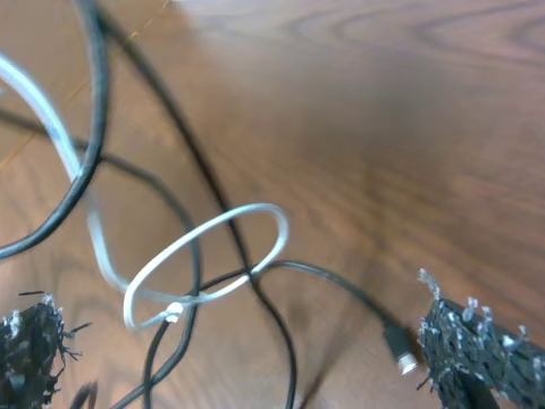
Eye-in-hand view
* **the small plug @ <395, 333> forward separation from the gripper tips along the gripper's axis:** 0.108 meters.
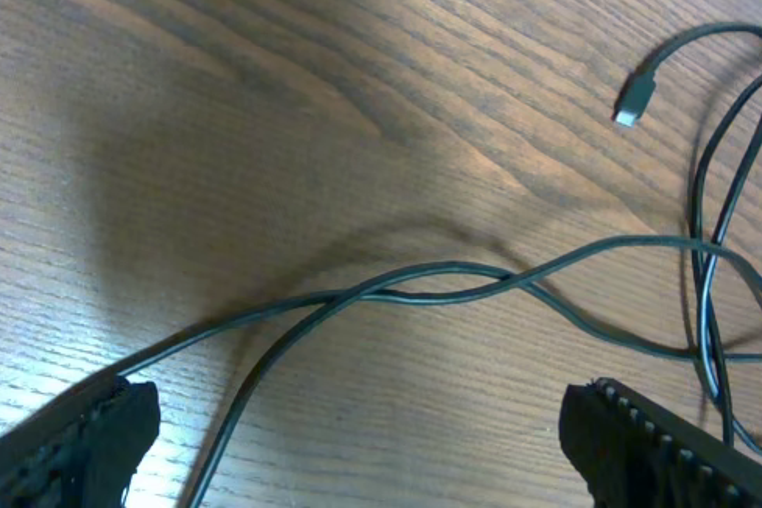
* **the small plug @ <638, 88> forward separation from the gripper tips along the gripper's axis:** 0.189 meters.
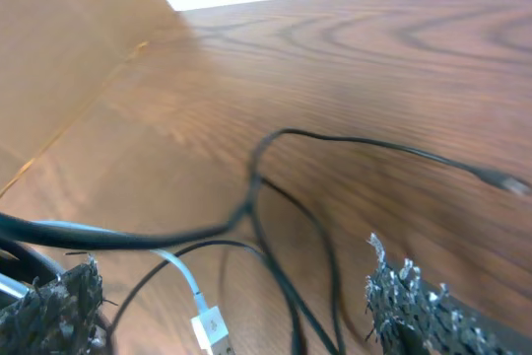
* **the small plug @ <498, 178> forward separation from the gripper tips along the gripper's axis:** 0.144 meters.
